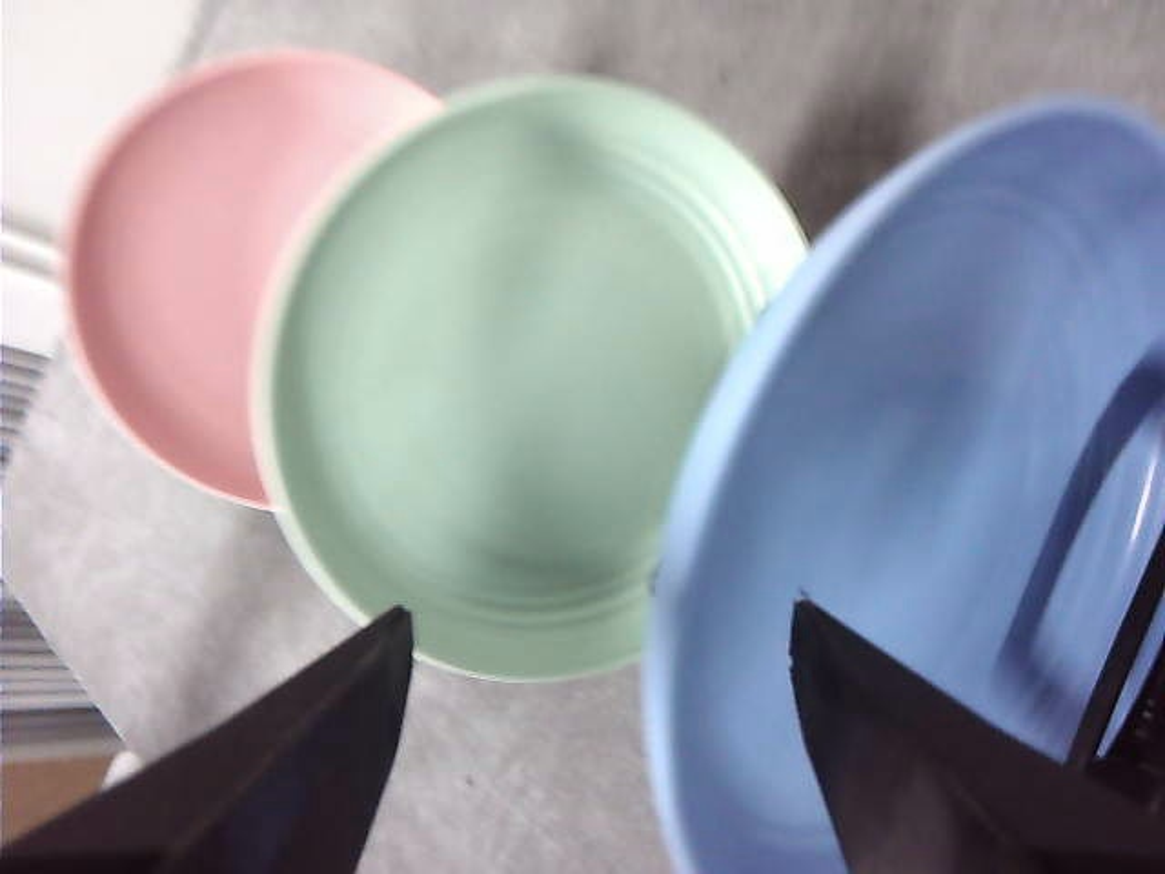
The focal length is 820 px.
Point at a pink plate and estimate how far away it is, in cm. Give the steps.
Position in the image: (192, 204)
Endpoints: (135, 437), (302, 52)
Apparent span = sqrt((302 - 135)^2 + (437 - 52)^2) = 420 px
Physical span: about 17.3 cm
Distance from the camera = focal length * physical span / apparent span = 820 * 17.3 / 420 = 33.8 cm
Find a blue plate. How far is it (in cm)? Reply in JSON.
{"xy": [916, 454], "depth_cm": 18.3}
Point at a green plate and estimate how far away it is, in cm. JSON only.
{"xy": [503, 326], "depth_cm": 27.8}
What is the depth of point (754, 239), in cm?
28.6
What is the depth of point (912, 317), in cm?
16.4
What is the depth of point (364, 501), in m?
0.263
